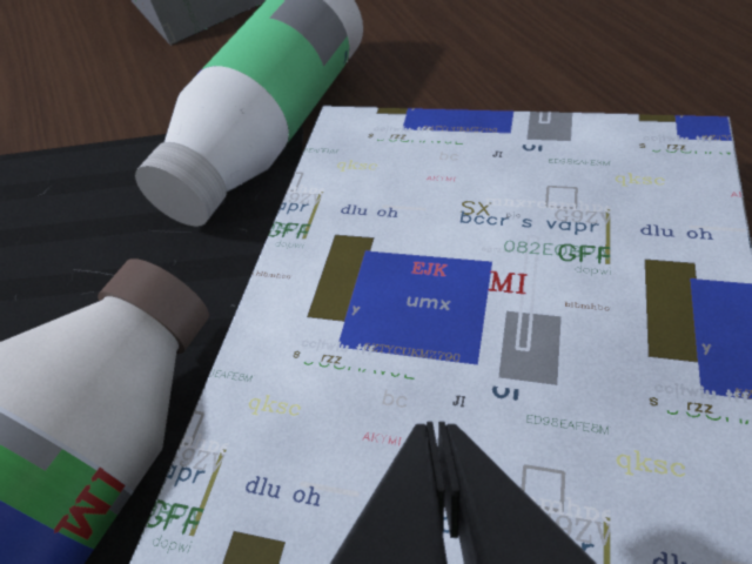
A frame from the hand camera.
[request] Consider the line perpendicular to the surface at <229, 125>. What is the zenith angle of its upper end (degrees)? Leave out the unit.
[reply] 48
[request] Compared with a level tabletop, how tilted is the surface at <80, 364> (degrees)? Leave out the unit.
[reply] 39
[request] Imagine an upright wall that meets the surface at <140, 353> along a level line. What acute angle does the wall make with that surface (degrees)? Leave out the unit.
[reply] 30
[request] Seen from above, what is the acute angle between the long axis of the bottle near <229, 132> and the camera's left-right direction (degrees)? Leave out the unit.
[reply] 66
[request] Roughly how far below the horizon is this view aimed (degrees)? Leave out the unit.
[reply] 52
